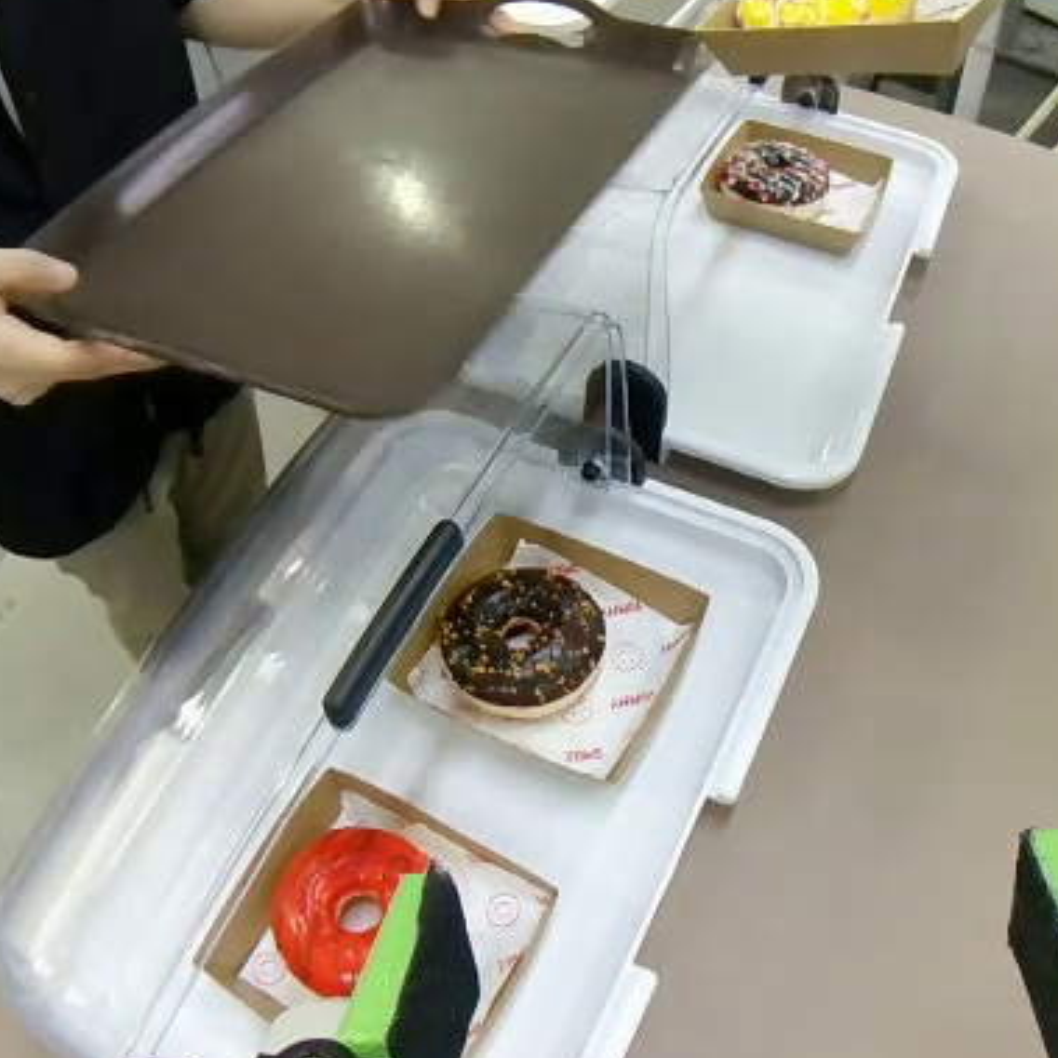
- deeper object, the chocolate donut @ (523,637) vs the cardboard tray @ (863,46): chocolate donut
- grip width for the chocolate donut @ (523,637) (m): 0.093
- camera range to the red donut @ (355,861) (m): 0.486
